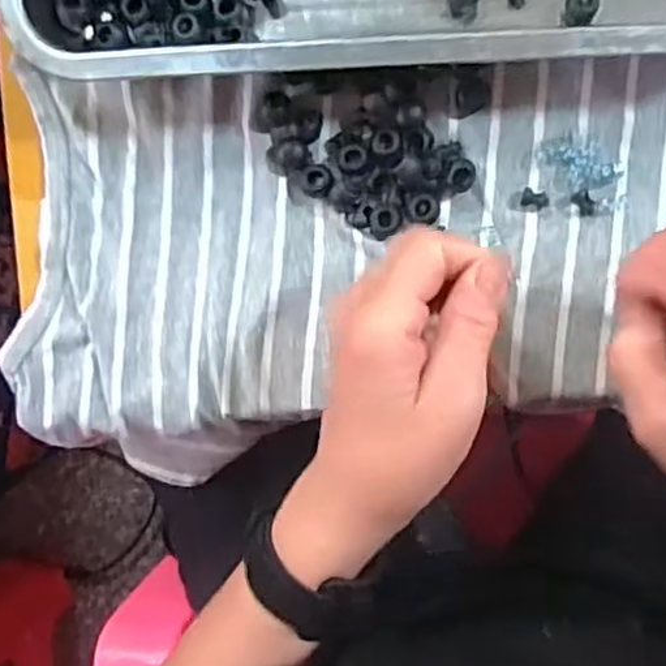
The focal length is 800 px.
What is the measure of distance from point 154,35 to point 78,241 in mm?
103

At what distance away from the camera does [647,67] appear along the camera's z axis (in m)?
0.367

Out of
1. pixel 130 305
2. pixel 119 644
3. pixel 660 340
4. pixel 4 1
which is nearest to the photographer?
pixel 660 340

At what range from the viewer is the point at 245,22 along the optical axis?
14.48 inches

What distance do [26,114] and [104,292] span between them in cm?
9.4

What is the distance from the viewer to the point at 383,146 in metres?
0.371

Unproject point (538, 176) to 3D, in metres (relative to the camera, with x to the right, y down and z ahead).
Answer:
(0.096, -0.073, 0.375)

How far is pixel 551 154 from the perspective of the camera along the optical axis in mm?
373

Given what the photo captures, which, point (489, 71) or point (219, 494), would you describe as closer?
point (489, 71)

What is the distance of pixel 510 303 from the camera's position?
1.245 ft

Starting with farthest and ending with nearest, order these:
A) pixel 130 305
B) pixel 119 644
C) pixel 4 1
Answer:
pixel 119 644 → pixel 130 305 → pixel 4 1

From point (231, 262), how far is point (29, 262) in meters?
0.102

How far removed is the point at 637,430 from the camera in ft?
0.980

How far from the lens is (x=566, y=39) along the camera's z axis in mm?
331

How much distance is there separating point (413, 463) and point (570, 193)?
0.155m

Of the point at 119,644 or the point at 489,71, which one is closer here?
the point at 489,71

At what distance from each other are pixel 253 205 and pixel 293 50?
76mm

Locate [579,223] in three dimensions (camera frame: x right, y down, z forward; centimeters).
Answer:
(11.5, -5.1, 37.4)

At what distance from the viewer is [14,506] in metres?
0.968

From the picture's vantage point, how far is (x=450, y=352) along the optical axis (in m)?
0.304

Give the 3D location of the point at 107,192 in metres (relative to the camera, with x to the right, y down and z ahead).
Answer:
(-0.109, -0.068, 0.395)

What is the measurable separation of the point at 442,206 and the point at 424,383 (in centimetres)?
11.1

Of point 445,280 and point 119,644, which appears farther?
point 119,644
